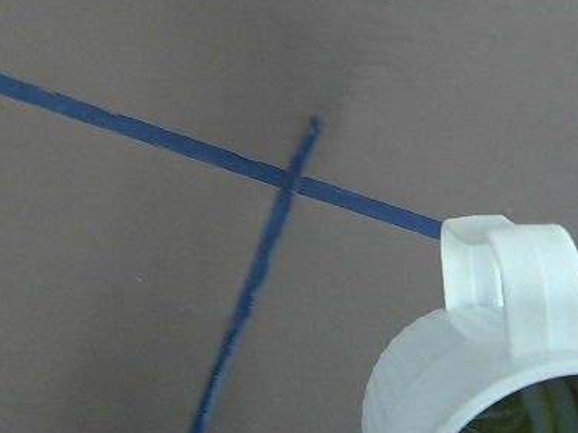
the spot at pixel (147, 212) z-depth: 38 cm
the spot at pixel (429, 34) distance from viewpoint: 37 cm
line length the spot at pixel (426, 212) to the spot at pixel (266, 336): 11 cm
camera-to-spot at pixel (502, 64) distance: 38 cm
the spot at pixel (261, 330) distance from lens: 39 cm
